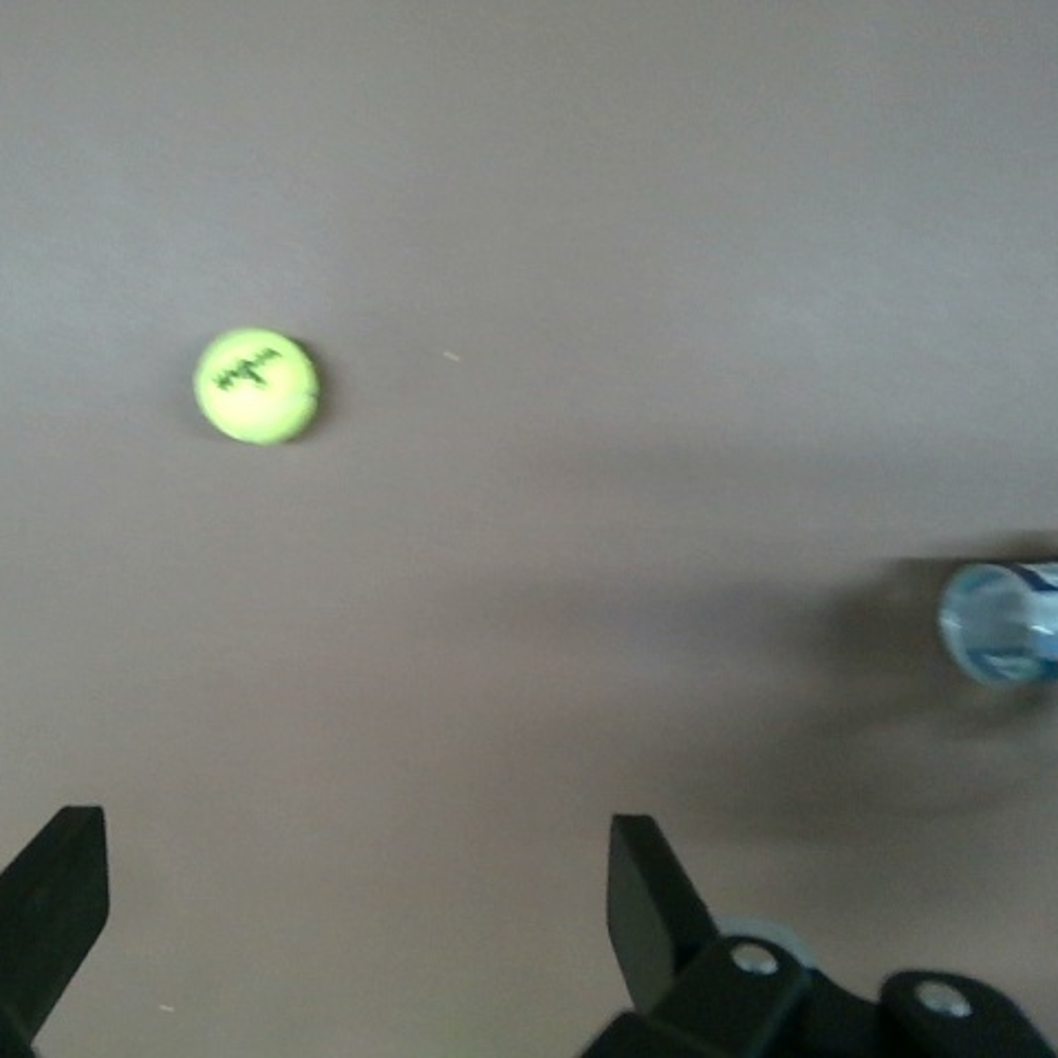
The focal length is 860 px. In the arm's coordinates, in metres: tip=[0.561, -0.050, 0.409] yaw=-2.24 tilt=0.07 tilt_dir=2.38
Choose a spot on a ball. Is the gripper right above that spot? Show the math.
Ball: at (256, 380)
Spot straight below the gripper: (401, 532)
Offset right in the picture ~ -0.081 m
Offset up in the picture ~ 0.101 m
Picture right, in the arm's axes = (cos(yaw), sin(yaw)) = (cos(-2.24), sin(-2.24)) = (-0.620, -0.784)
Picture up, in the arm's axes = (-sin(yaw), cos(yaw)) = (0.784, -0.620)
Move = offset right * picture right + offset up * picture up = -0.081 * (-0.620, -0.784) + 0.101 * (0.784, -0.620) = (0.129, 0.001) m
New position = tip + move = (0.561, -0.050) + (0.129, 0.001) = (0.690, -0.049) m
Distance to move = sqrt(0.129**2 + 0.001**2) = 0.129 m
Lined up (within 0.02 m)? 0.129 >= 0.02, so no
